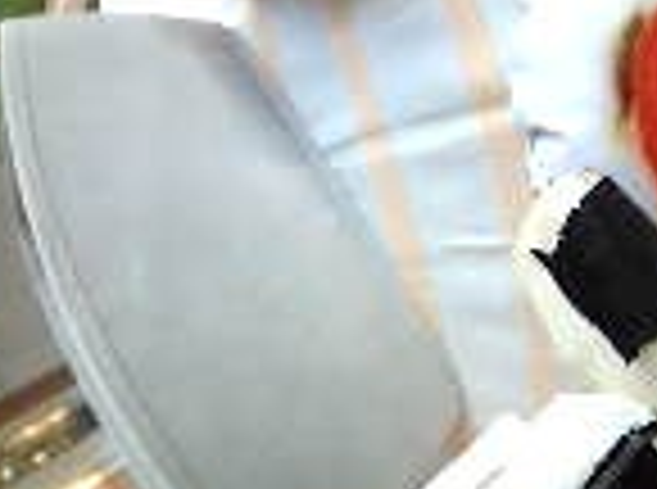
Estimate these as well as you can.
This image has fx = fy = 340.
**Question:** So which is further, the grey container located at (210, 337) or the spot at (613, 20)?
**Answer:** the grey container located at (210, 337)

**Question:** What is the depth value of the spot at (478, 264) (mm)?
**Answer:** 165 millimeters

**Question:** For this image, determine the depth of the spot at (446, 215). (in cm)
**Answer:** 17.0 centimeters

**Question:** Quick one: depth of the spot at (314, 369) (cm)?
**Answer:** 14.2 centimeters

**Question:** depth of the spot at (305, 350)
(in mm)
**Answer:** 144 millimeters

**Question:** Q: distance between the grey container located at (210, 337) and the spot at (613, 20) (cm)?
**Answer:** 15.9 centimeters

